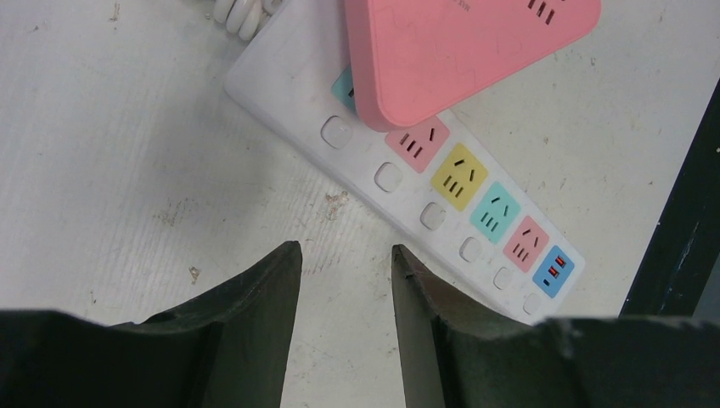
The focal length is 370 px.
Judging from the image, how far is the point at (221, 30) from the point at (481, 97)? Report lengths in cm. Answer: Around 18.1 cm.
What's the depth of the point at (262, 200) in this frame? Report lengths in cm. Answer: It's 22.4 cm away.
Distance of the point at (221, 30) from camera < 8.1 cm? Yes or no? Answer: No.
